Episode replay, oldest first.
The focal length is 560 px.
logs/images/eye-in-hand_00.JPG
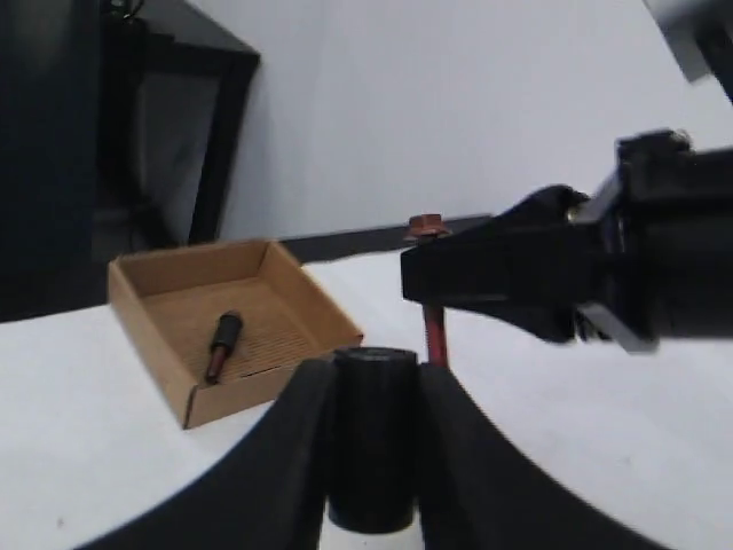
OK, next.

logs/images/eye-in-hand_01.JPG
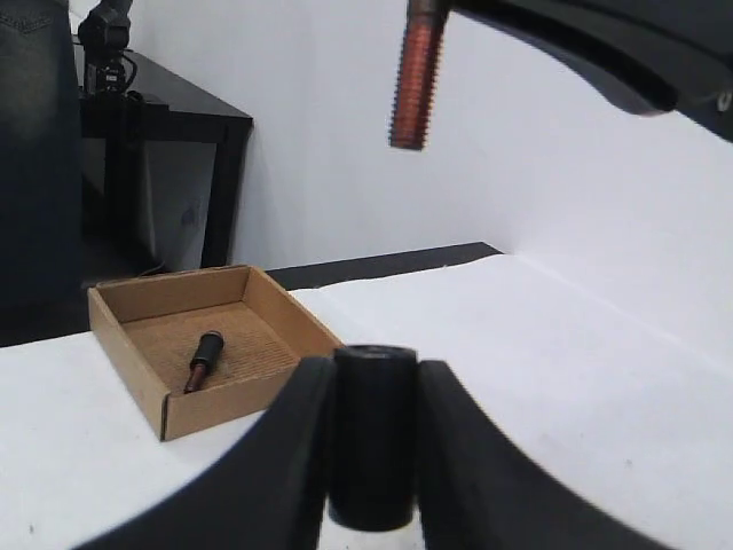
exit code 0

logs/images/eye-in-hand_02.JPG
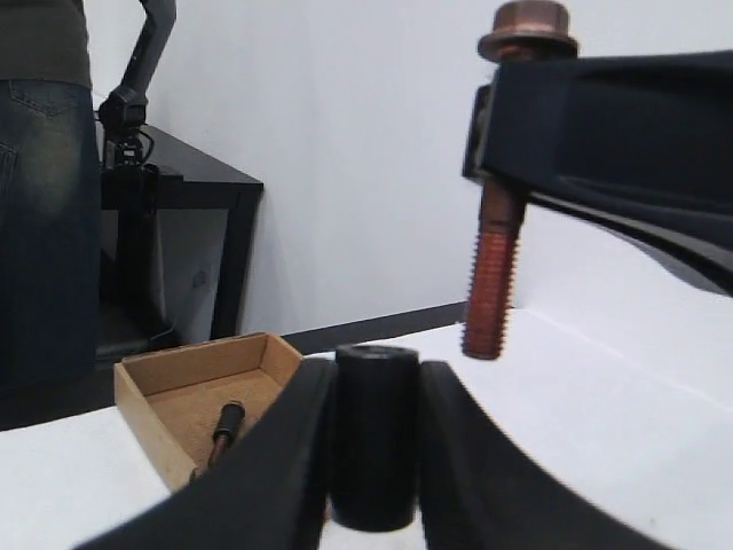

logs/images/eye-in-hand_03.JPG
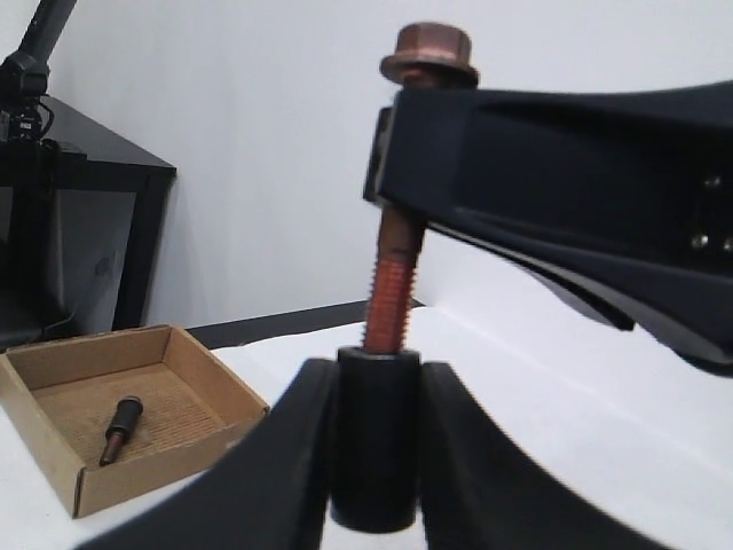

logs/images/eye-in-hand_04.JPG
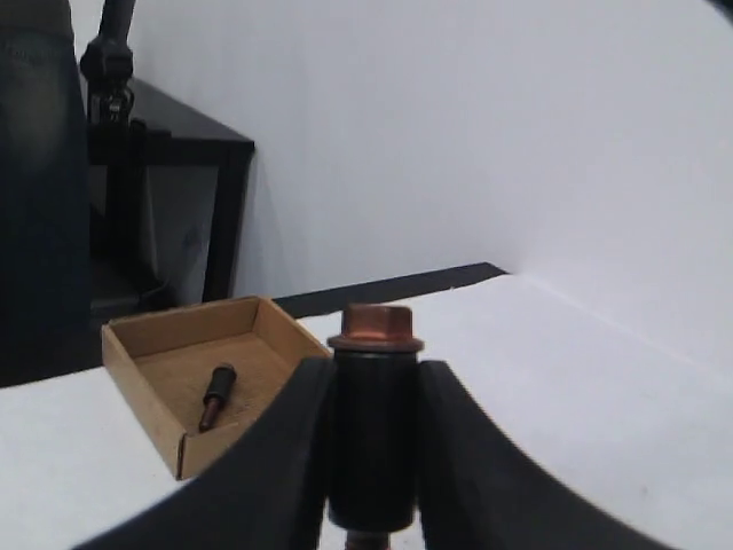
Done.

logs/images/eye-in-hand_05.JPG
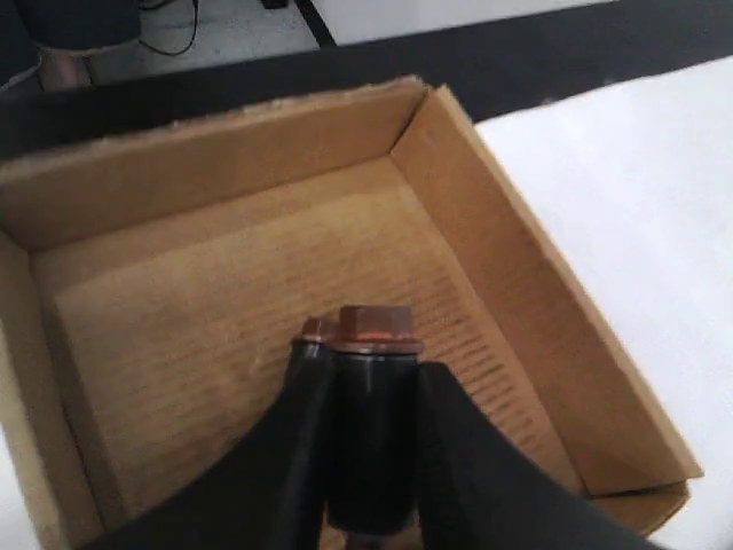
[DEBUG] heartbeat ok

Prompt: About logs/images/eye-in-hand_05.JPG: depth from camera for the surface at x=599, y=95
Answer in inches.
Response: about 11.5in

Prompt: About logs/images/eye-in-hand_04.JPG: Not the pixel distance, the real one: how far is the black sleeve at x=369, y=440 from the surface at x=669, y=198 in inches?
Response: about 29.0in

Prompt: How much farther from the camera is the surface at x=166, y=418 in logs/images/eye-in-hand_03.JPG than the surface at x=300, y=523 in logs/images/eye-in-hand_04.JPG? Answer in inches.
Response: 16.2in

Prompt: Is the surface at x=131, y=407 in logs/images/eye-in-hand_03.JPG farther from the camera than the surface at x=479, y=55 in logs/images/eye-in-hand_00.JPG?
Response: no

